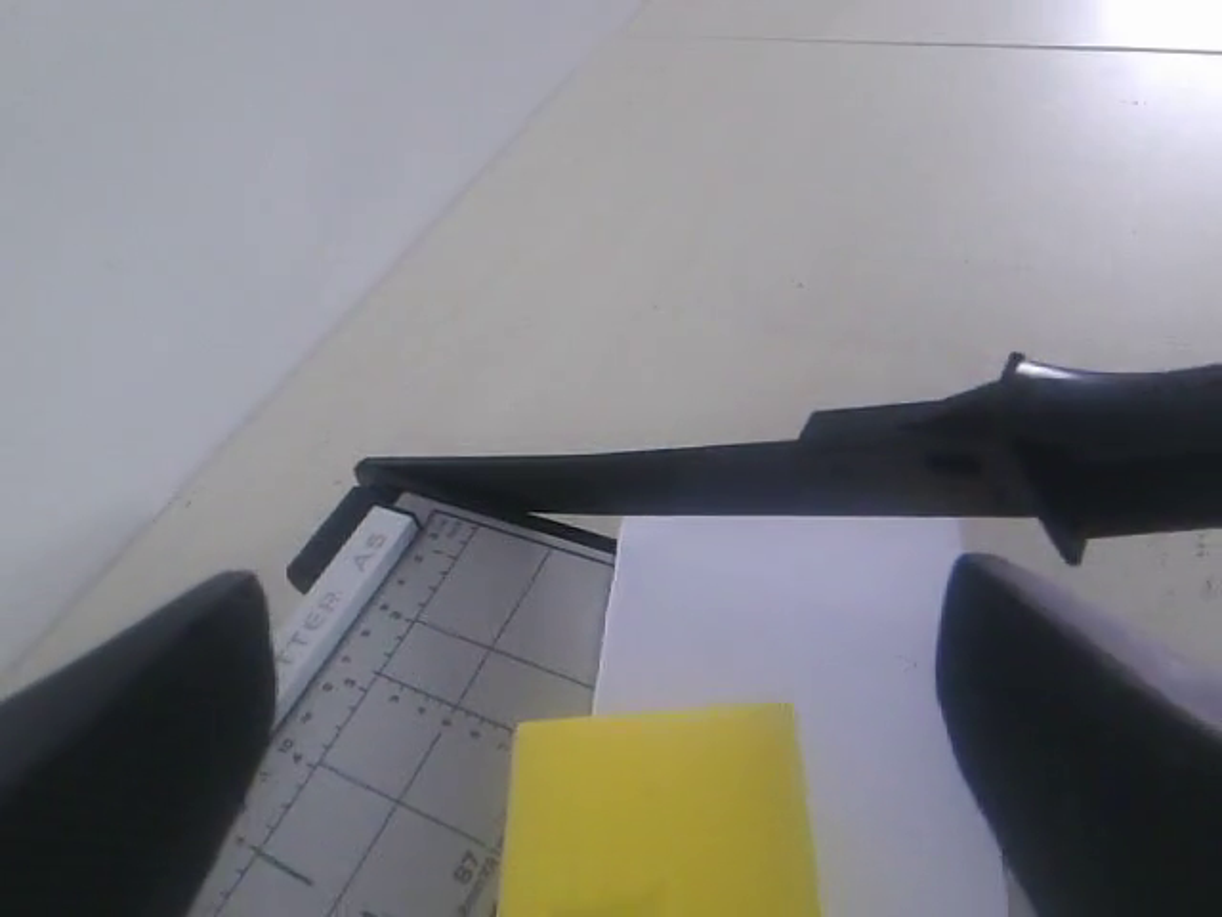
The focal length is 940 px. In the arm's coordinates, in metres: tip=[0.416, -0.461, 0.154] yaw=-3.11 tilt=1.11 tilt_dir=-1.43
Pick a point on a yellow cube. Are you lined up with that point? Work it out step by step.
Yellow cube: at (659, 812)
Going straight down, the gripper lands at: (707, 876)
Error right in the image ≈ -0.009 m
Error up in the image ≈ 0.012 m
Image right, in the arm's axes = (cos(yaw), sin(yaw)) = (cos(-3.11), sin(-3.11)) = (-1.000, -0.032)
Image up, in the arm's axes = (-sin(yaw), cos(yaw)) = (0.032, -1.000)
Move = error right * image right + error up * image up = -0.009 * (-1.000, -0.032) + 0.012 * (0.032, -1.000) = (0.009, -0.012) m
New position = tip + move = (0.416, -0.461) + (0.009, -0.012) = (0.425, -0.473) m
Length of the move = sqrt(0.009^2 + (-0.012)^2) = 0.015 m
Lined up (within 0.02 m)? 0.015 < 0.02, so yes
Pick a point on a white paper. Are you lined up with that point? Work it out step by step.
White paper: at (783, 633)
Going straight down, the gripper lands at: (707, 876)
Error right in the image ≈ 0.021 m
Error up in the image ≈ 0.082 m
Image right, in the arm's axes = (cos(yaw), sin(yaw)) = (cos(-3.11), sin(-3.11)) = (-1.000, -0.032)
Image up, in the arm's axes = (-sin(yaw), cos(yaw)) = (0.032, -1.000)
Move = error right * image right + error up * image up = 0.021 * (-1.000, -0.032) + 0.082 * (0.032, -1.000) = (-0.018, -0.083) m
New position = tip + move = (0.416, -0.461) + (-0.018, -0.083) = (0.398, -0.544) m
Length of the move = sqrt((-0.018)^2 + (-0.083)^2) = 0.085 m
Lined up (within 0.02 m)? 0.085 >= 0.02, so no
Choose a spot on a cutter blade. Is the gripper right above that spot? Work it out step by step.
Cutter blade: at (688, 480)
Going straight down, the gripper lands at: (707, 876)
Error right in the image ≈ 0.000 m
Error up in the image ≈ 0.108 m
Image right, in the arm's axes = (cos(yaw), sin(yaw)) = (cos(-3.11), sin(-3.11)) = (-1.000, -0.032)
Image up, in the arm's axes = (-sin(yaw), cos(yaw)) = (0.032, -1.000)
Move = error right * image right + error up * image up = 0.000 * (-1.000, -0.032) + 0.108 * (0.032, -1.000) = (0.003, -0.108) m
New position = tip + move = (0.416, -0.461) + (0.003, -0.108) = (0.419, -0.569) m
Length of the move = sqrt(0.003^2 + (-0.108)^2) = 0.108 m
Lined up (within 0.02 m)? 0.108 >= 0.02, so no
